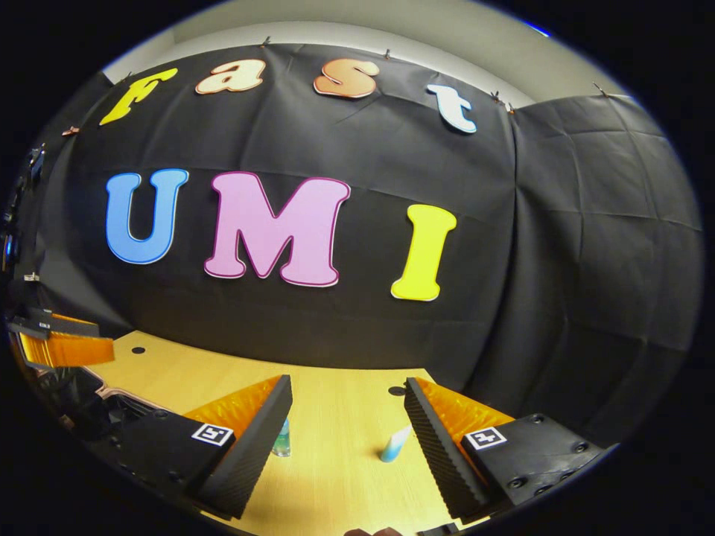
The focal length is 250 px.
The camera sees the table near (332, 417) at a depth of 0.464 m.
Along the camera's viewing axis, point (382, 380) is 0.671 m out.
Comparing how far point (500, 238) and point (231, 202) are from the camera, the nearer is point (231, 202).
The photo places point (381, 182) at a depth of 0.598 m.
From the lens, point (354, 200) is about 0.591 m away.
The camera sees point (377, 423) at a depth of 0.456 m.
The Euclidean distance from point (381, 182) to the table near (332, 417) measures 0.692 m.
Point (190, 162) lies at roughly 0.469 m from the camera.
